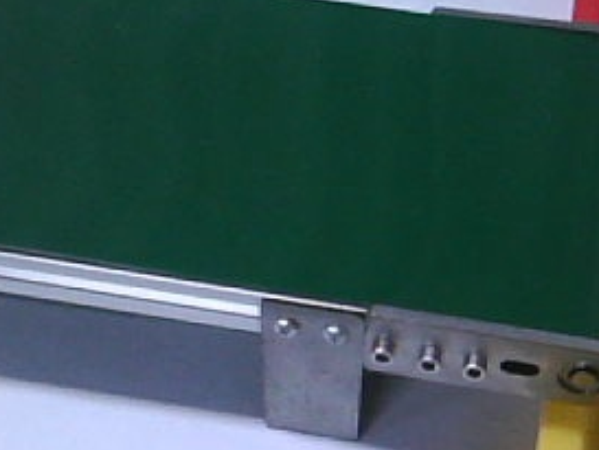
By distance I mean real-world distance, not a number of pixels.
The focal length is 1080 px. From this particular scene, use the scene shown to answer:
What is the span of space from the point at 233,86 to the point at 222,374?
0.104 m

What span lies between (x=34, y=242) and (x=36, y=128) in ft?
0.174

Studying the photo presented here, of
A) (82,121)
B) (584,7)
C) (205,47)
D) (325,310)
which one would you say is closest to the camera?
(325,310)

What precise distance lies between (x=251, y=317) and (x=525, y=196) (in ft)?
0.330

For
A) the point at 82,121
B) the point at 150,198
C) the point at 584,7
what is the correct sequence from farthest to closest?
the point at 584,7
the point at 82,121
the point at 150,198

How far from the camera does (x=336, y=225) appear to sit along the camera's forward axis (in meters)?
0.350

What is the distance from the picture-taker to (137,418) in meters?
0.382

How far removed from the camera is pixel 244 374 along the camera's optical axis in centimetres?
39.5

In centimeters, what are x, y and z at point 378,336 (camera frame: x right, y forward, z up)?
(2.4, 32.9, -3.4)

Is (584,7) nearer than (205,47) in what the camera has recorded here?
No

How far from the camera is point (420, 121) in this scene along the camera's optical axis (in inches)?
15.12

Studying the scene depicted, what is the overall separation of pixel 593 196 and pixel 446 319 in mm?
76

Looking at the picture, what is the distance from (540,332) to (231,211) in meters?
0.107

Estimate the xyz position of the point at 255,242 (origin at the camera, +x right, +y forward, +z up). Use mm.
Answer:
(-14, 345, -6)

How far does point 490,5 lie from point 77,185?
270 mm

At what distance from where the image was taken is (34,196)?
0.359m

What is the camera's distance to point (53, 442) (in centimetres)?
37.5

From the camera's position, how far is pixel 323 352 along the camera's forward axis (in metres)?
0.340

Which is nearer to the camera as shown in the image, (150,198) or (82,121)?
(150,198)

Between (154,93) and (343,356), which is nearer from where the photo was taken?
(343,356)

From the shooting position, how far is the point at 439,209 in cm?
35.5

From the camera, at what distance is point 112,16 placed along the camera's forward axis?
424 millimetres

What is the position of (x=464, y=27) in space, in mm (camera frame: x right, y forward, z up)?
(63, 420, 75)
